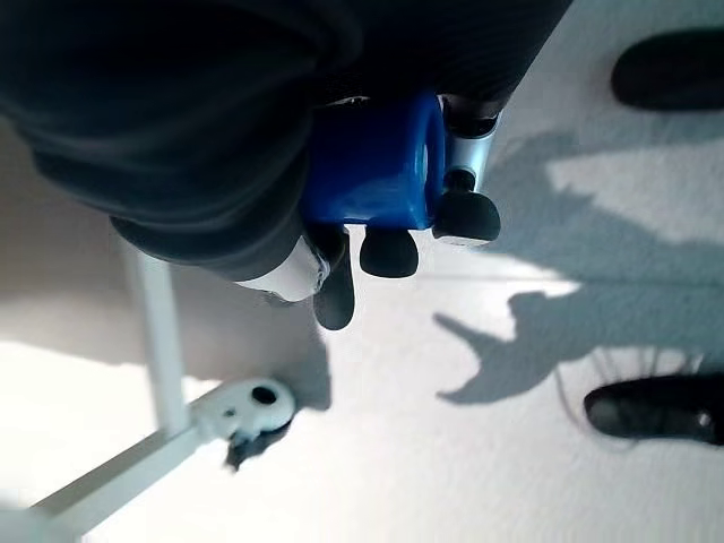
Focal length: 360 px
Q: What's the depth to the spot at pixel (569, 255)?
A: 415 mm
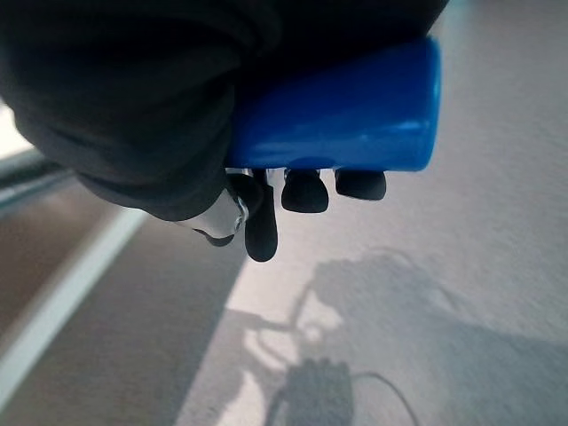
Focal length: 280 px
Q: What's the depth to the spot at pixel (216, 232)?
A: 118 mm
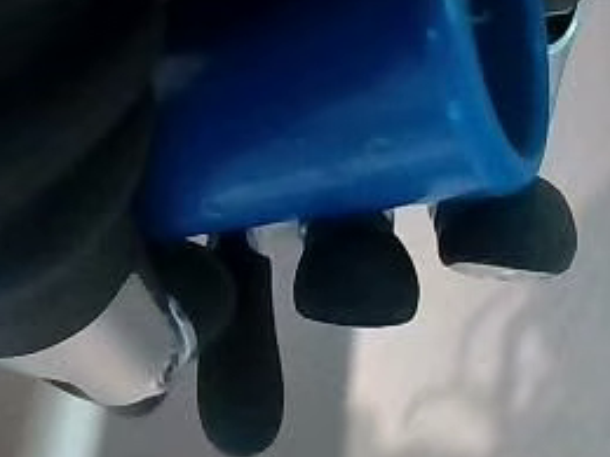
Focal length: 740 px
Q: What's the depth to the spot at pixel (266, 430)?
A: 141 mm
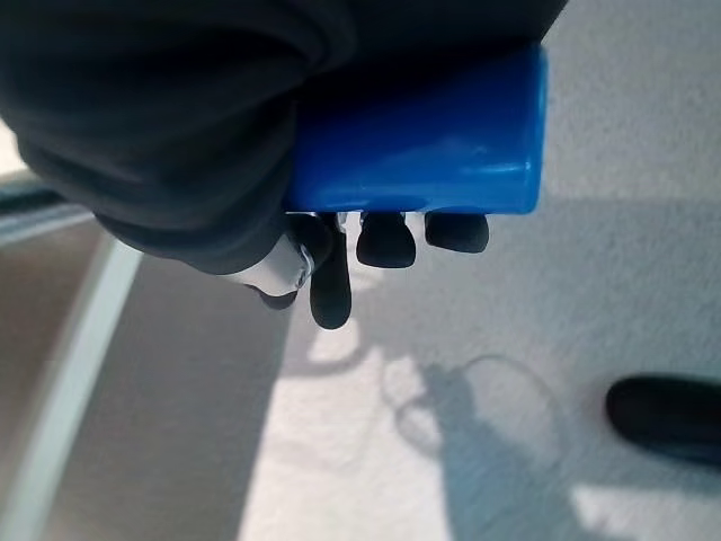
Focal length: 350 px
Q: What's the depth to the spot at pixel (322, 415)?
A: 452 mm
